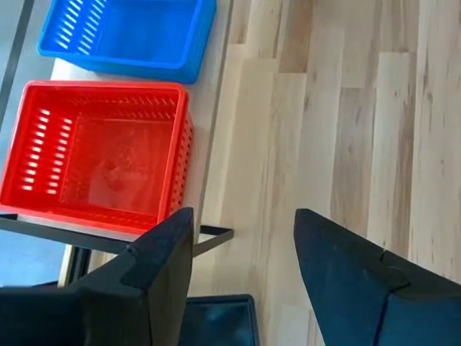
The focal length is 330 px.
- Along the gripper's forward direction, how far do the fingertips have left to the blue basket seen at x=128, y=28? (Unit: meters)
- 0.283 meters
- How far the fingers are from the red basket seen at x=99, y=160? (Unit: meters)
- 0.249 meters
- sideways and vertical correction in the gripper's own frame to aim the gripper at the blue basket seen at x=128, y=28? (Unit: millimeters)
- 111 millimeters left / 76 millimeters up
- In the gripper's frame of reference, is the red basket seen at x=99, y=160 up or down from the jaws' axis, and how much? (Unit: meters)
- 0.048 meters down
